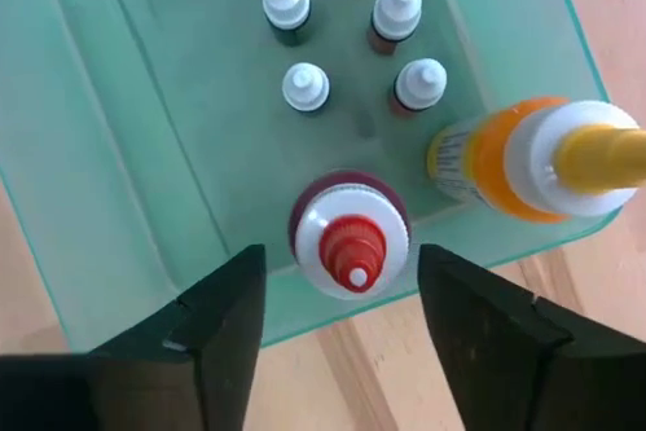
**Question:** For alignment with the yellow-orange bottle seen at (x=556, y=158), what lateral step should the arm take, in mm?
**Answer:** Right 45 mm.

